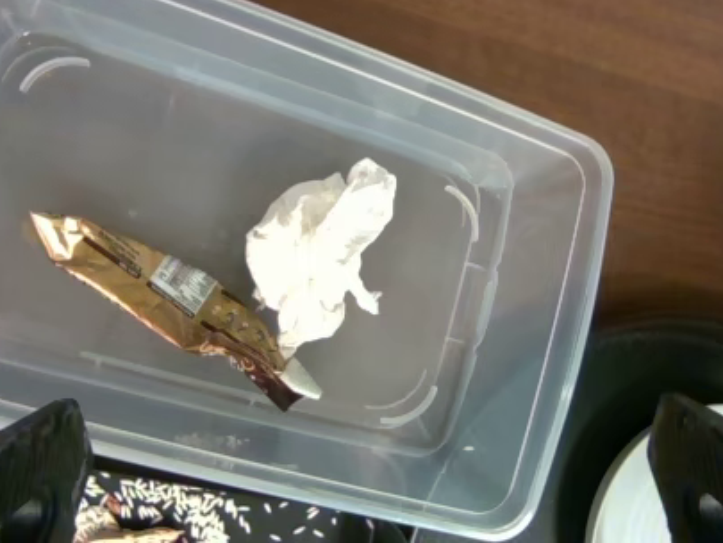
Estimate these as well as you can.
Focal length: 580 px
longest dimension the gold-brown wrapper
In m, please.
=> 0.159 m
Find the true width of the gold-brown wrapper. In m, please.
=> 0.037 m
How much distance separates the camera from the gold-brown wrapper, in m?
=> 0.299 m
